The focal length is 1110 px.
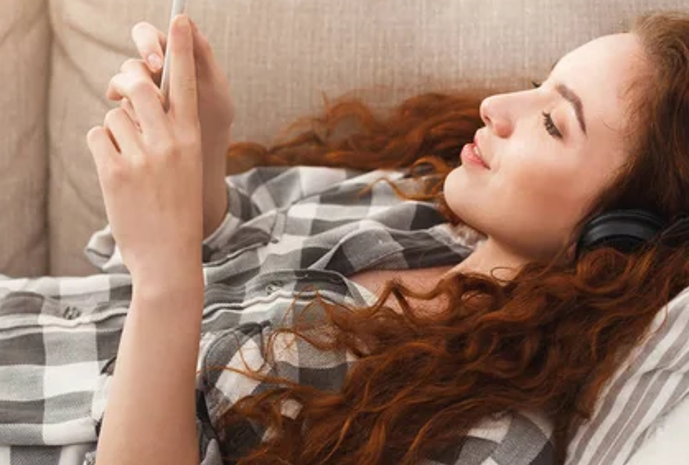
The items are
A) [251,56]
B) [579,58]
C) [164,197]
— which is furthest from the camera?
[251,56]

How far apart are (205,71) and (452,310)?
0.41 meters

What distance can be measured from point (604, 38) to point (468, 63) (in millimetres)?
250

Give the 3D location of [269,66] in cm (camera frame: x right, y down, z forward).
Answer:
(-10, -22, 149)

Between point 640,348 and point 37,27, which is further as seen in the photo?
point 37,27

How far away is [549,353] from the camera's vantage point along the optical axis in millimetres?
1126

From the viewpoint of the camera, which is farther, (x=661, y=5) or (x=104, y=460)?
(x=661, y=5)

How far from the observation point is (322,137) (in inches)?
60.2

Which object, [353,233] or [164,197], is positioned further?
[353,233]

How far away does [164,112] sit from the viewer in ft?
3.50

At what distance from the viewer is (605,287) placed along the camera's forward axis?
1131mm

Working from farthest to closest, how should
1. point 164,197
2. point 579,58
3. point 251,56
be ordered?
point 251,56, point 579,58, point 164,197

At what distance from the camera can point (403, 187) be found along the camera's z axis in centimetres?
150

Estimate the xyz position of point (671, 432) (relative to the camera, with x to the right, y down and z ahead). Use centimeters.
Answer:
(32, 19, 108)

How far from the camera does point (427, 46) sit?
4.88 feet

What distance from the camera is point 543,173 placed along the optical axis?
1204mm

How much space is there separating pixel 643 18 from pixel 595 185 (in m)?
0.22

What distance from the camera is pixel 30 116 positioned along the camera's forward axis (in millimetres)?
1555

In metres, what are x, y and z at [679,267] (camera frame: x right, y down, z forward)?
(0.35, 0.04, 1.15)

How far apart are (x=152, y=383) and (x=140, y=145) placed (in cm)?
23

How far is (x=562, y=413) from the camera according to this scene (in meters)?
1.15

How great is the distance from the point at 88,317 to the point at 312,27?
486mm

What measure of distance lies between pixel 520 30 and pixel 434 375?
561 mm
